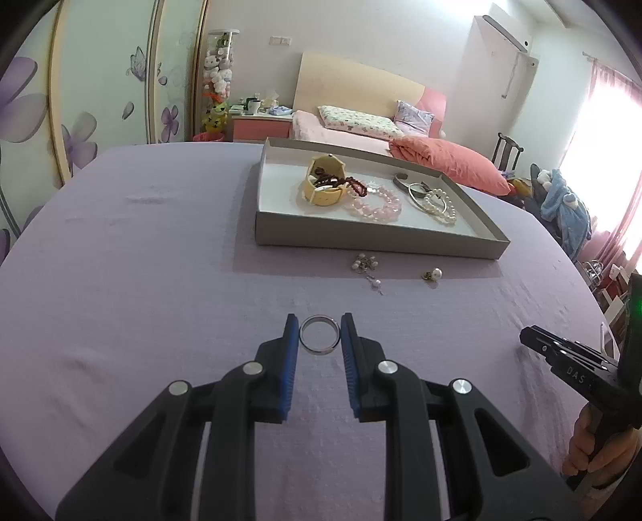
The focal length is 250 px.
Query: Checking: how far is the spot at pixel (307, 405) from my camera right now? Use centimeters.
Result: Around 12.7cm
Query: Depth ordering question: the grey tray near (373, 239) in front of the yellow watch near (323, 190) relative to the camera?
Result: Yes
Query: In this picture, how far from the camera is the purple cloth near (141, 261)? Use centimeters.
Result: Around 17.0cm
Query: Estimate the distance that separates the yellow watch near (323, 190) and the pink pillow near (445, 162). Use centimeters.
Result: Around 116.6cm
Query: So how far away from us is the pink pillow near (445, 162) in this picture? Use centimeters.
Result: Around 111.1cm
Query: From the camera, how far is the cluster earring near (366, 265)? Use centimeters.
Result: Around 22.1cm
